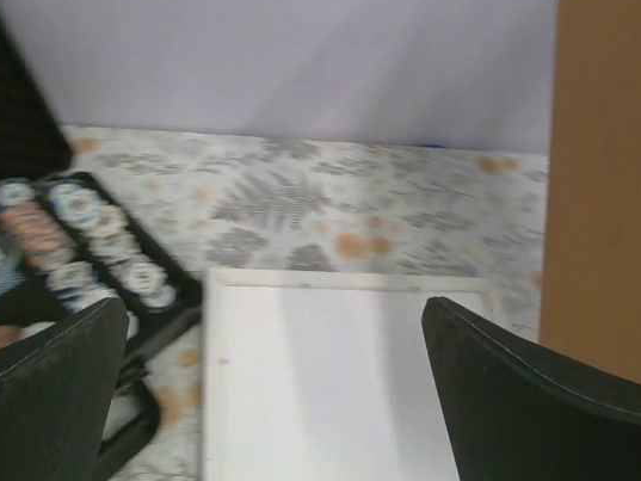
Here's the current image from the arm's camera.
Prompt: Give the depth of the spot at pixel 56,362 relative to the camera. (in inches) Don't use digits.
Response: four inches

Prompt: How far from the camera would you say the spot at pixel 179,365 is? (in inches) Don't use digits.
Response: twenty inches

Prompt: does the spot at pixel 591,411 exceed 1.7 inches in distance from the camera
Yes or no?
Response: yes

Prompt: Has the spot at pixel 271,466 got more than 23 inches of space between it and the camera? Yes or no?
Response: no

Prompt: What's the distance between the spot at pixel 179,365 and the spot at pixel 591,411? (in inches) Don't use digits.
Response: nineteen inches

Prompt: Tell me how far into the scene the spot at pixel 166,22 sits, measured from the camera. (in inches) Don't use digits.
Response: twenty-one inches

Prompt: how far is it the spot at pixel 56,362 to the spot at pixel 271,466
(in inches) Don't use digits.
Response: sixteen inches

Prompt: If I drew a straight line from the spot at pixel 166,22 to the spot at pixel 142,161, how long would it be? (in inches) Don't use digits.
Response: seven inches

